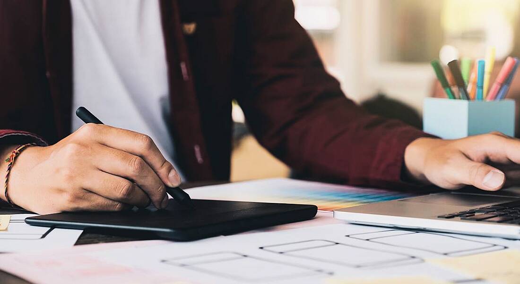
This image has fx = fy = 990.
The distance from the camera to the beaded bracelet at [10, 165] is 0.989 m.
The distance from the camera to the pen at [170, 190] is 0.919 m.
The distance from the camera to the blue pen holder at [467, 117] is 1.116 m.
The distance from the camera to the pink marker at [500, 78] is 1.149 m.
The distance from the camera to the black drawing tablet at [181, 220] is 0.853 m.
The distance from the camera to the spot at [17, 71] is 1.234 m.
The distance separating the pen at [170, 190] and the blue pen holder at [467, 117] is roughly 0.379 m.
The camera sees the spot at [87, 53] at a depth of 1.299 m.
